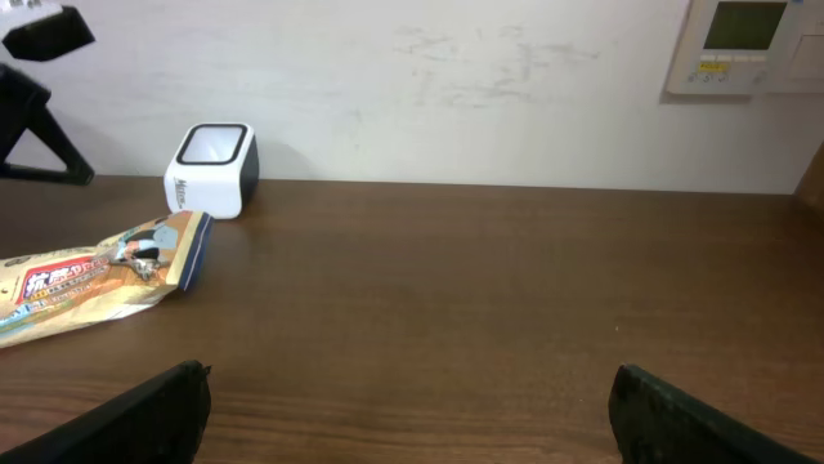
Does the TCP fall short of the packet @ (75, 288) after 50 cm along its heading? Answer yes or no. no
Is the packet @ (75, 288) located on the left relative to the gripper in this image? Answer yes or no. yes
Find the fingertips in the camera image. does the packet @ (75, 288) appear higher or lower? higher
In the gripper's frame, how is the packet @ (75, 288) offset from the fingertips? left by 27.3 cm, down by 11.1 cm, forward by 21.3 cm
